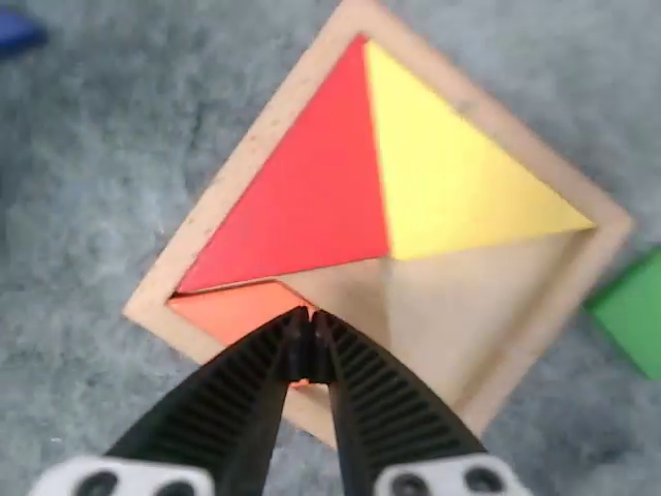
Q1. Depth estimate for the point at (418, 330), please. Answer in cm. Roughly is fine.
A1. Maybe 16 centimetres.

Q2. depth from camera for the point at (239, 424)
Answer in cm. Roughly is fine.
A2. The camera is 9 centimetres from the point at (239, 424).

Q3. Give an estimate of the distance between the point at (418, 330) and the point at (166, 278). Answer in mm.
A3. They're about 86 millimetres apart.

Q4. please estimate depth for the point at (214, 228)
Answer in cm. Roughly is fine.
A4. 15 centimetres, roughly.

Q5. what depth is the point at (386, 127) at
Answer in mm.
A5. It's roughly 150 millimetres from the lens.

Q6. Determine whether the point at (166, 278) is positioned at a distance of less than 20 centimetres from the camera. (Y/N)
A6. Y.

